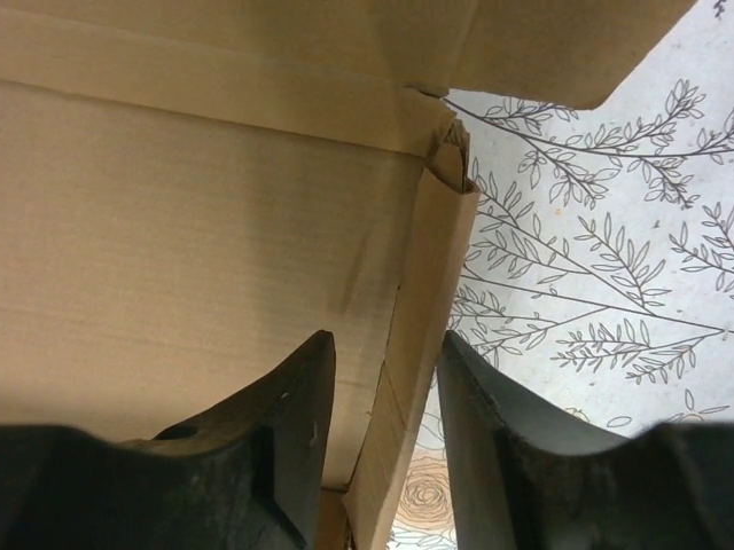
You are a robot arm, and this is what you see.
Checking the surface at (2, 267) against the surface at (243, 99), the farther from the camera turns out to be the surface at (2, 267).
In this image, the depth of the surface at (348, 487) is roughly 185 mm.
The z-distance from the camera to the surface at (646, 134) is 131 mm.
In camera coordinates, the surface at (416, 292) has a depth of 137 mm.
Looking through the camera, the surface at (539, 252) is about 147 mm away.
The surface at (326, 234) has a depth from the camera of 146 mm.
